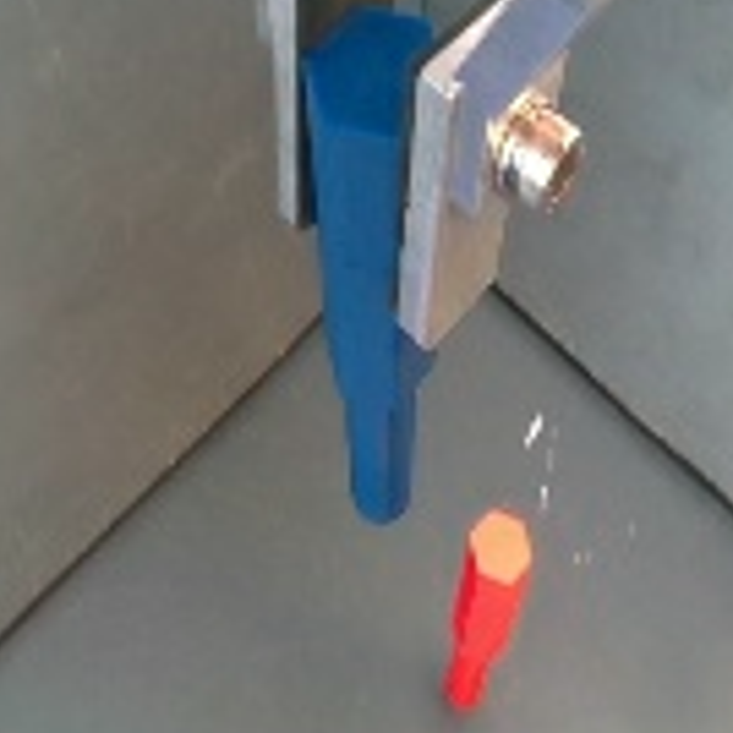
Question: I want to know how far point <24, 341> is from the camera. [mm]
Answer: 379

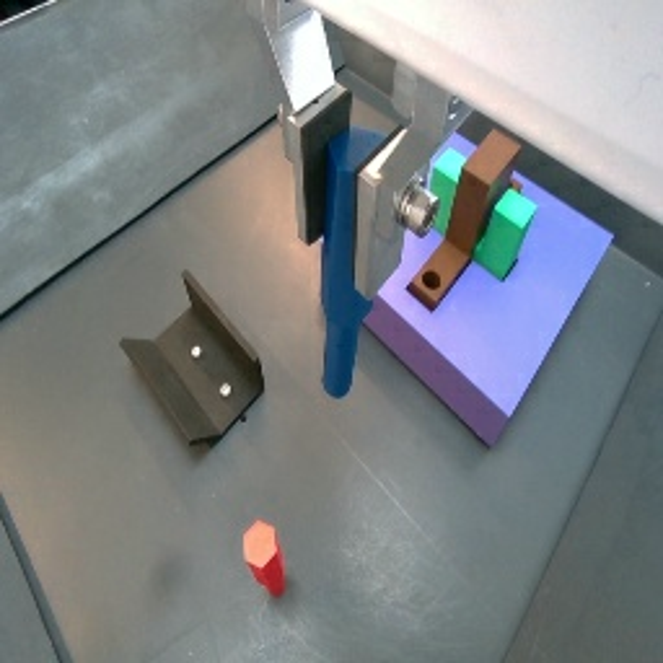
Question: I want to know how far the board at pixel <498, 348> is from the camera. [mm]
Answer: 376

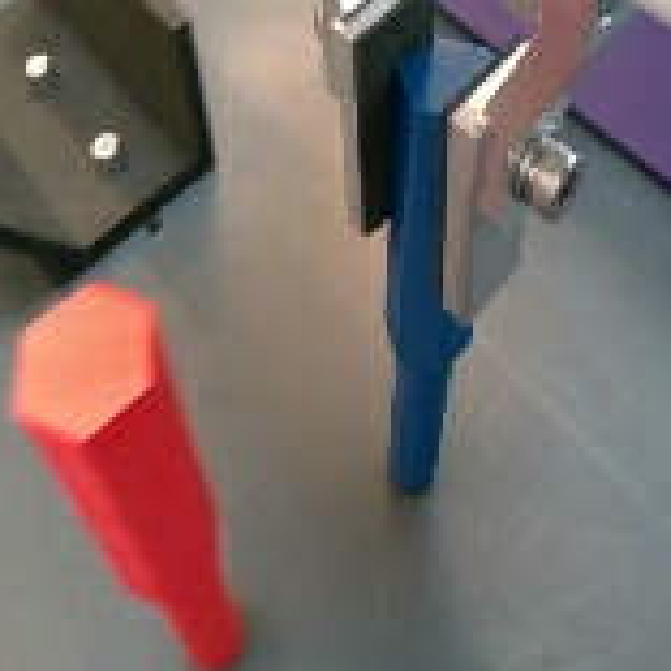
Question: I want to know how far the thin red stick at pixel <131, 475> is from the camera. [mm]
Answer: 109

